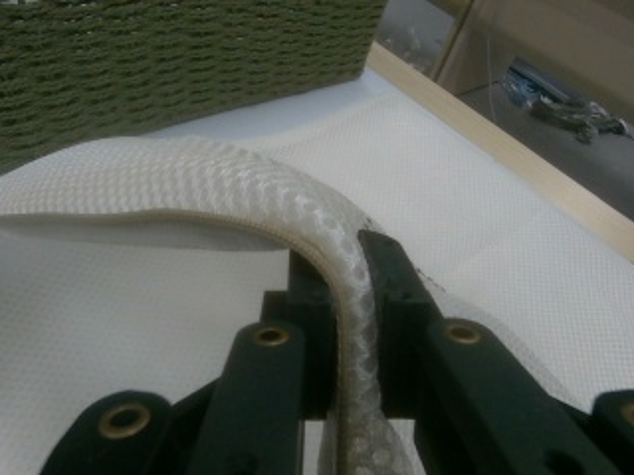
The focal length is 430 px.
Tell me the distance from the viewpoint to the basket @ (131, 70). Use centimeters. Roughly 28.5 centimeters.
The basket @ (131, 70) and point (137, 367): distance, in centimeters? roughly 19.7 centimeters
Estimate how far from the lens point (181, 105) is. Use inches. 13.1 inches, roughly.
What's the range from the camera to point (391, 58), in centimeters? Somewhere near 55.0 centimeters.
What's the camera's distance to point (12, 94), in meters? Its depth is about 0.246 meters.
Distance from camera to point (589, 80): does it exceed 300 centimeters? No.
